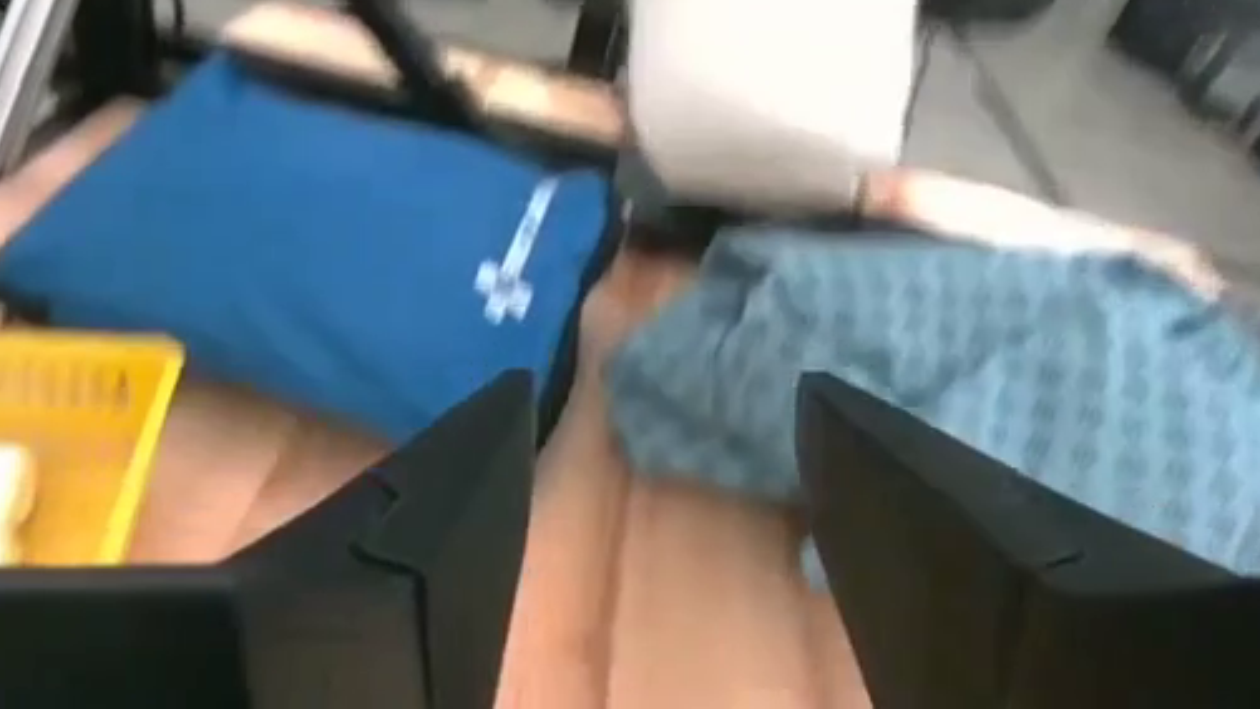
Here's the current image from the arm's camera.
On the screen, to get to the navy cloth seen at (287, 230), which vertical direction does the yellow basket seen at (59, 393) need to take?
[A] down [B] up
B
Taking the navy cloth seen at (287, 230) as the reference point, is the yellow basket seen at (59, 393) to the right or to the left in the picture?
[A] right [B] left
B
